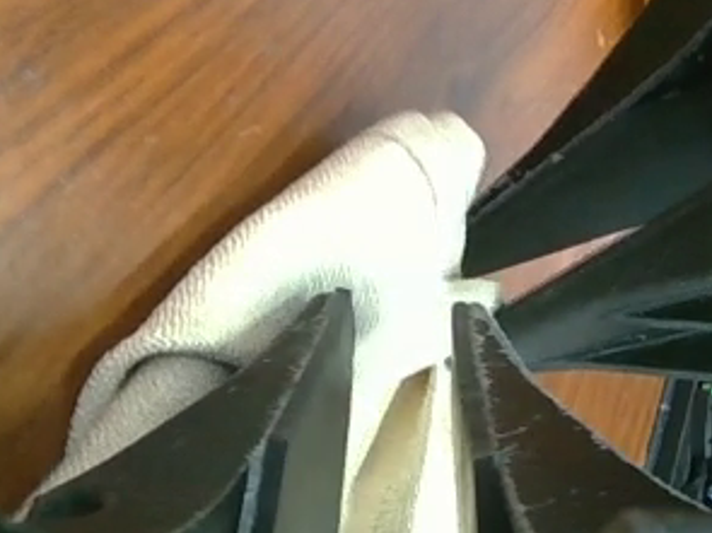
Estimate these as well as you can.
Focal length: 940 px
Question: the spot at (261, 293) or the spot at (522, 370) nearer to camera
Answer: That would be the spot at (522, 370).

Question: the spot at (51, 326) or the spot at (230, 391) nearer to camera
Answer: That would be the spot at (230, 391).

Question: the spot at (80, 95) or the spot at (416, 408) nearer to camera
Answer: That would be the spot at (80, 95).

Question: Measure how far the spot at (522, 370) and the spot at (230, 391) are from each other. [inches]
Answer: Roughly 1.3 inches in a straight line.

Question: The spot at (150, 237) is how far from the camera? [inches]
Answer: 5.5 inches.

